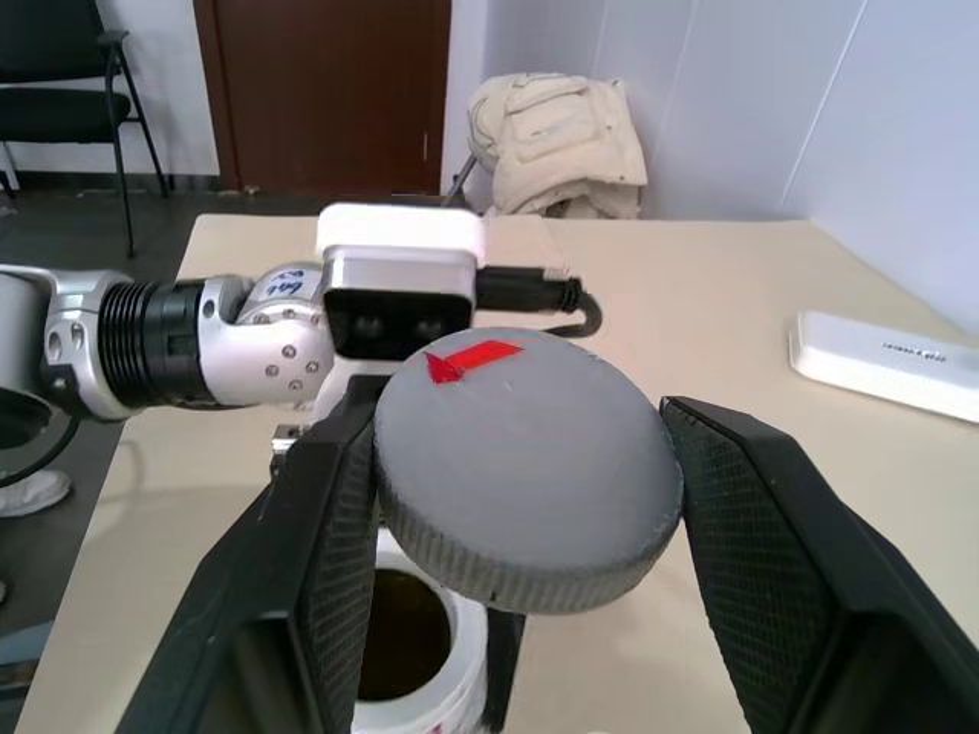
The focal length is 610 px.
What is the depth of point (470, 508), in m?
0.084
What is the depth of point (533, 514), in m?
0.085
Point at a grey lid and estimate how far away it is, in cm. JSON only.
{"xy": [531, 485], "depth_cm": 8.9}
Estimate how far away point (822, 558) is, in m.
0.060
